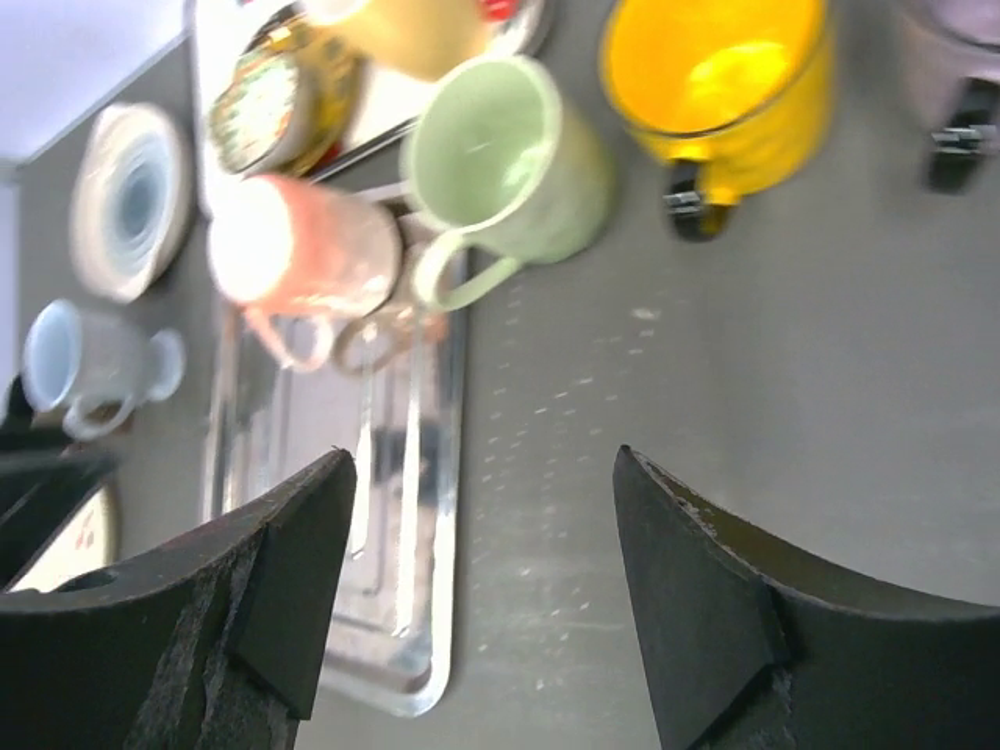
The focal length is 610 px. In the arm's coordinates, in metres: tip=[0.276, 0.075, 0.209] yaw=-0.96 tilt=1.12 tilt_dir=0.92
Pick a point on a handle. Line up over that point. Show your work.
Handle: pixel (435, 258)
Where the gripper would land: (694, 470)
Offset right in the picture ≈ -0.104 m
Offset up in the picture ≈ 0.107 m
Picture right, in the arm's axes = (cos(yaw), sin(yaw)) = (cos(-0.96), sin(-0.96)) = (0.574, -0.819)
Picture up, in the arm's axes = (-sin(yaw), cos(yaw)) = (0.819, 0.574)
Move = offset right × picture right + offset up × picture up = -0.104 × (0.574, -0.819) + 0.107 × (0.819, 0.574) = (0.028, 0.147) m
Goal = tip + move = (0.276, 0.075) + (0.028, 0.147) = (0.304, 0.222) m
Length of the move = √(0.028² + 0.147²) = 0.150 m
Lined up before moving (within 0.02 m)? 0.150 ≥ 0.02, so no
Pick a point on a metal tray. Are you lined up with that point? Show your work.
Metal tray: pixel (394, 414)
Where the gripper would land: (694, 470)
Offset right in the picture ≈ -0.201 m
Offset up in the picture ≈ 0.038 m
Picture right, in the arm's axes = (cos(yaw), sin(yaw)) = (cos(-0.96), sin(-0.96)) = (0.574, -0.819)
Picture up, in the arm's axes = (-sin(yaw), cos(yaw)) = (0.819, 0.574)
Move = offset right × picture right + offset up × picture up = -0.201 × (0.574, -0.819) + 0.038 × (0.819, 0.574) = (-0.084, 0.186) m
Goal = tip + move = (0.276, 0.075) + (-0.084, 0.186) = (0.192, 0.261) m
Length of the move = √((-0.084)² + 0.186²) = 0.204 m
Lined up (within 0.02 m)? 0.204 ≥ 0.02, so no
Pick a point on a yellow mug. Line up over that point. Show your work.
Yellow mug: pixel (721, 85)
Where the gripper would land: (694, 470)
Offset right in the picture ≈ 0.028 m
Offset up in the picture ≈ 0.200 m
Picture right, in the arm's axes = (cos(yaw), sin(yaw)) = (cos(-0.96), sin(-0.96)) = (0.574, -0.819)
Picture up, in the arm's axes = (-sin(yaw), cos(yaw)) = (0.819, 0.574)
Move = offset right × picture right + offset up × picture up = 0.028 × (0.574, -0.819) + 0.200 × (0.819, 0.574) = (0.180, 0.092) m
Goal = tip + move = (0.276, 0.075) + (0.180, 0.092) = (0.456, 0.167) m
Length of the move = √(0.180² + 0.092²) = 0.202 m
Lined up before moving (within 0.02 m)? 0.202 ≥ 0.02, so no
